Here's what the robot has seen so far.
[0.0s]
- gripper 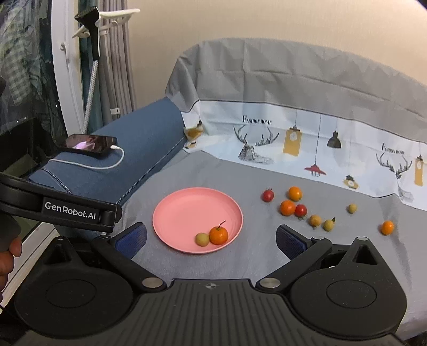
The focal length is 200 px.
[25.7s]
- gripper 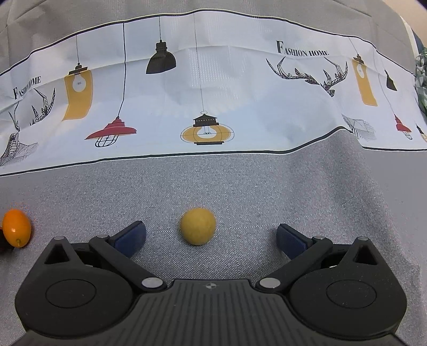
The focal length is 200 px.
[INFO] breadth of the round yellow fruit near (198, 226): 2.6 centimetres
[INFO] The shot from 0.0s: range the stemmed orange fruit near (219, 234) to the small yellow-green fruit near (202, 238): 3.5 centimetres
